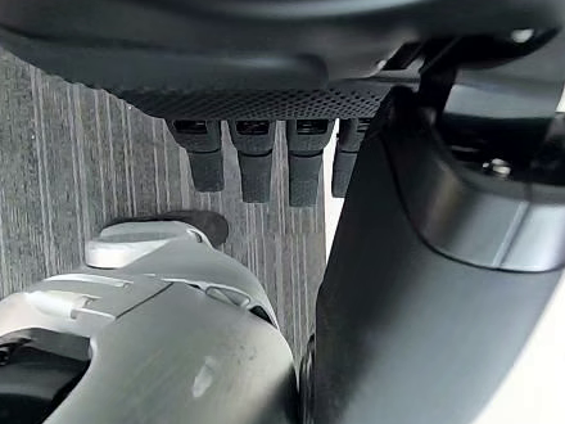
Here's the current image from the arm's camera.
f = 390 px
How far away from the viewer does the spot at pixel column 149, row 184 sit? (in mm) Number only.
606

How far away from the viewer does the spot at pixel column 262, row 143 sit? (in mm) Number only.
153

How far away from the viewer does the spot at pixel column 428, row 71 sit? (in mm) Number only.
62

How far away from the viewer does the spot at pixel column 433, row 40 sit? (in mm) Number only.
59

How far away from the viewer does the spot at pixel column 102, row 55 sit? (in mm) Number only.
57

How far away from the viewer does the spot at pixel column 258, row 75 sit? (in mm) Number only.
64

